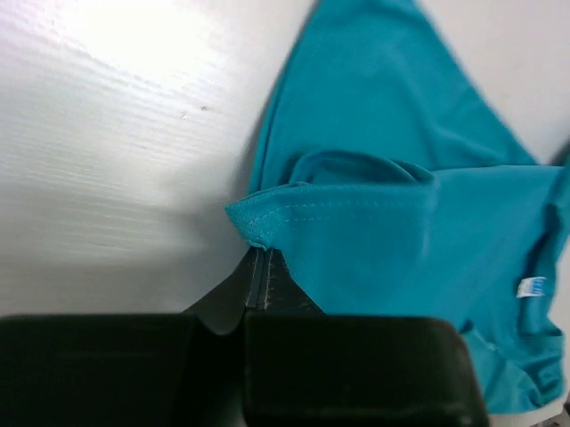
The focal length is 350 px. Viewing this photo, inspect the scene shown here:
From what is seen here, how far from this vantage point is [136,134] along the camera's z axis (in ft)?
0.507

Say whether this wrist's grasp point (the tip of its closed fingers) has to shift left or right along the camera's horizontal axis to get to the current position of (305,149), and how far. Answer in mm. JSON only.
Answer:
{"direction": "right", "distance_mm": 22}

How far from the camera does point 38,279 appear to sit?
14.7 centimetres

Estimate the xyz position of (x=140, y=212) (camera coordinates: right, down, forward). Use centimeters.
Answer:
(-6.4, -0.2, 16.3)

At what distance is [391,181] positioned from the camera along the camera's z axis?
0.740 feet

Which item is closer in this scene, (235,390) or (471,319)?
(235,390)

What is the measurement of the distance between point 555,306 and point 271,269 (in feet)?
1.829

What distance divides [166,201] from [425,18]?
0.207 meters

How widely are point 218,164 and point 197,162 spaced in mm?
11

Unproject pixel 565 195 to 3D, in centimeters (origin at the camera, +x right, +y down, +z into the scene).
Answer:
(30.7, -2.3, 37.0)

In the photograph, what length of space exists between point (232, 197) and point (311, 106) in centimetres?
7.3

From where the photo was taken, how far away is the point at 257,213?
0.560 ft

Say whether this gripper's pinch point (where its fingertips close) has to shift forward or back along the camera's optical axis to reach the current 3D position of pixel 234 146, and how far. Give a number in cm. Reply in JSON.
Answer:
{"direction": "forward", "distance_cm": 3.1}

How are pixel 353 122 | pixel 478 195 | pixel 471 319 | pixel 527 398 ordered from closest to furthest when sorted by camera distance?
pixel 353 122, pixel 478 195, pixel 471 319, pixel 527 398

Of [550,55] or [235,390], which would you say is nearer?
[235,390]

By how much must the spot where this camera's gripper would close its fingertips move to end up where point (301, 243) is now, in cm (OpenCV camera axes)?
(1.9, -0.1, 5.6)

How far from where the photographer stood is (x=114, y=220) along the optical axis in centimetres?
15.8

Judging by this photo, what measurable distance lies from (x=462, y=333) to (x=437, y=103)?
23.7cm

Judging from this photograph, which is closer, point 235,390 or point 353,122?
point 235,390

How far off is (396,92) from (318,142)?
73mm

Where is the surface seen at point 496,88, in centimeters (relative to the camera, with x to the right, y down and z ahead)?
(18.6, -11.0, 29.5)

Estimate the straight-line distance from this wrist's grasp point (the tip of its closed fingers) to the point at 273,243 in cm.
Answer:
3.7

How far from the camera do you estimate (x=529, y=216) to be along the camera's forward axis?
0.361m

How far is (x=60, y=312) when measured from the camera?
0.158 meters

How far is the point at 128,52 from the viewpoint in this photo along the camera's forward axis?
14.6 cm

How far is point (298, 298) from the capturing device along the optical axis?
89 millimetres

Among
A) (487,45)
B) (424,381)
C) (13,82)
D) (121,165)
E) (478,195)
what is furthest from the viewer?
(478,195)
